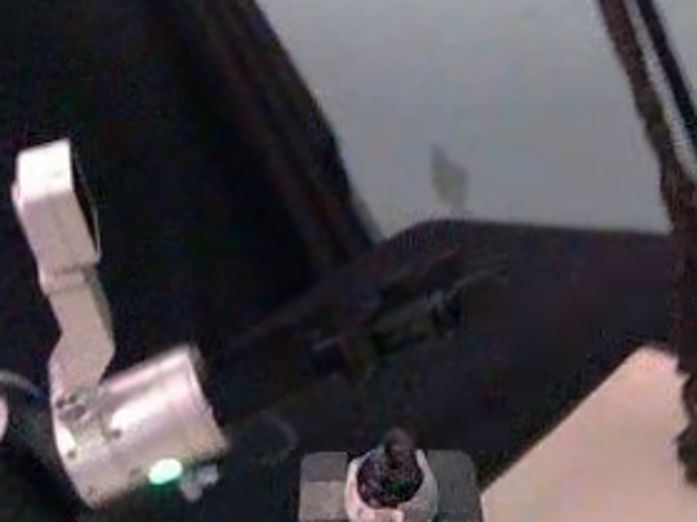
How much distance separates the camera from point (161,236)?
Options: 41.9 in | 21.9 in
41.9 in
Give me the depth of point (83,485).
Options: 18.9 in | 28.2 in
18.9 in
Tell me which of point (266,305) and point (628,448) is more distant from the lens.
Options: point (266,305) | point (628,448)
point (266,305)
